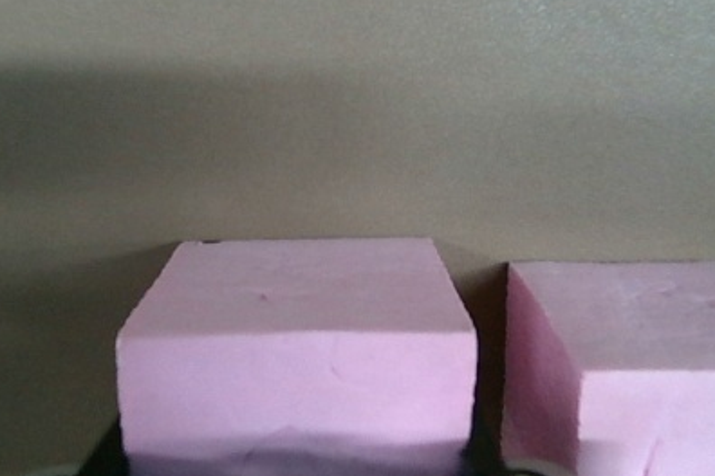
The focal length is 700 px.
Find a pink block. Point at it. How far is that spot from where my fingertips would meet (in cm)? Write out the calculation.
Where the fingertips would meet: pixel (305, 413), depth ≈ 16.4 cm
Pink block: pixel (297, 374), depth ≈ 12.2 cm
Ahead = object depth − fingertip depth = 12.2 − 16.4 = -4.2 cm
Right of the fingertips ≈ 0.1 cm
Down from the fingertips ≈ -2.2 cm
Total distance = √(ahead² + right² + down²) = √((-4.2)² + 0.1² + (-2.2)²) = 4.7 cm
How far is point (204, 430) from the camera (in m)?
0.123
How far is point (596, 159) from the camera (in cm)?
17.2
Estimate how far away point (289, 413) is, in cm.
12.3
